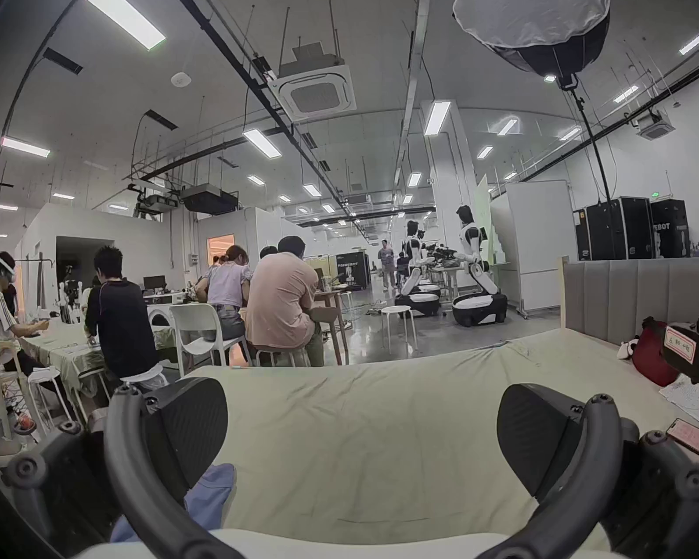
**Question:** Which is nearer to us in this shot, the point at (470, 394) or the point at (248, 213)? Answer in a sentence.
**Answer:** The point at (470, 394) is nearer.

**Question:** Quick one: the point at (328, 97) or the point at (417, 470), which is farther out from the camera? Answer in a sentence.
**Answer:** The point at (328, 97) is deeper.

**Question:** Tell me the distance from the viewpoint to the point at (368, 316). Tell me briefly.
**Answer:** Depth: 4.28 m.

**Question:** Check which of the point at (215, 339) and the point at (171, 262) is farther from the camera. Answer in a sentence.
**Answer:** I'd go with the point at (171, 262).

**Question:** The point at (328, 97) to the point at (417, 470), how far? Tell me briefly.
**Answer:** Somewhere around 3.62 m.

